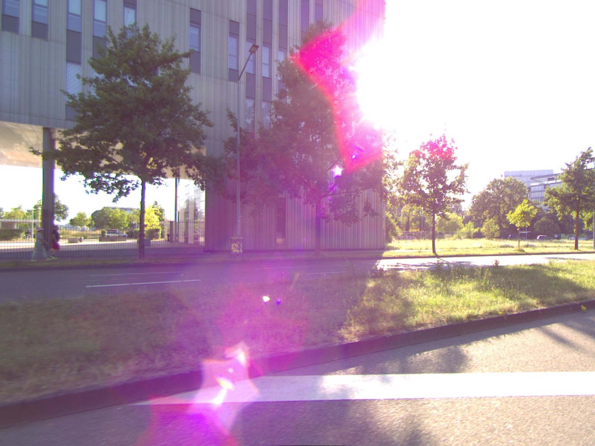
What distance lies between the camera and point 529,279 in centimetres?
880

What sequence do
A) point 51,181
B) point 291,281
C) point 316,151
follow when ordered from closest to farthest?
point 291,281, point 316,151, point 51,181

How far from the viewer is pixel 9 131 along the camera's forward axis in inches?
916

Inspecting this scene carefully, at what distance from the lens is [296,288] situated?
719cm

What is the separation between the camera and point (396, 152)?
70.8ft

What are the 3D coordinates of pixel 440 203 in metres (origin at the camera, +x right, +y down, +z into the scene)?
(10.26, -1.37, 25.82)

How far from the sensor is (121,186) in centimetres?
1695

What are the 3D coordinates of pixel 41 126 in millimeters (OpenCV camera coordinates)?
(-14795, -5354, 21835)

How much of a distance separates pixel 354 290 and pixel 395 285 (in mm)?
1604

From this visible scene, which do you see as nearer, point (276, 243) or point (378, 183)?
point (378, 183)

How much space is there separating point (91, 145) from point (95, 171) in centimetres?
200

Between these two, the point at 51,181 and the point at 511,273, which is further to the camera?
the point at 51,181

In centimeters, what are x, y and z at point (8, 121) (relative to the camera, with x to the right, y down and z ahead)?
(-1611, -543, 2113)

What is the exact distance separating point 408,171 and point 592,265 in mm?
14168

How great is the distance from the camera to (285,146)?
62.8ft

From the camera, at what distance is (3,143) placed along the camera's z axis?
26.8m

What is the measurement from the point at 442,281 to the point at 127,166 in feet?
49.9

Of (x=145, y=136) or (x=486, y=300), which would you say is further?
(x=145, y=136)

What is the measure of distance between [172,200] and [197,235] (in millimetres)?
10585

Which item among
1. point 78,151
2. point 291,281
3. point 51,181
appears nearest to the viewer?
point 291,281

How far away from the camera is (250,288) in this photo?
23.7ft

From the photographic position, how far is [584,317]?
6.04 m

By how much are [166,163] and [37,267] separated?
6.65 m
